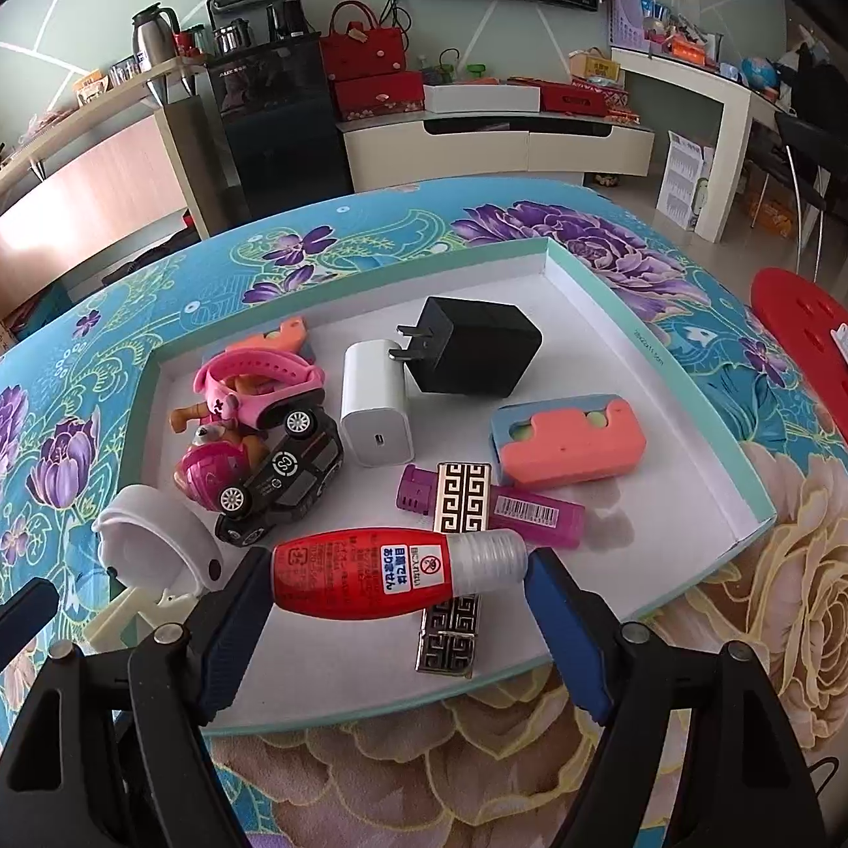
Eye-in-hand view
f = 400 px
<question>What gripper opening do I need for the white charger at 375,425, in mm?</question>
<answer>26 mm</answer>
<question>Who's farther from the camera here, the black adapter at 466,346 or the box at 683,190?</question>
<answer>The box</answer>
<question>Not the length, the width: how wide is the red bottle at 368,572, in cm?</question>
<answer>2.5 cm</answer>
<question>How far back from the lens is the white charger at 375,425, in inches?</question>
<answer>6.4 in</answer>
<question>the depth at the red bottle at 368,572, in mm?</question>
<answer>107 mm</answer>
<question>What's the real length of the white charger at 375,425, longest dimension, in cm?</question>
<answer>5.7 cm</answer>
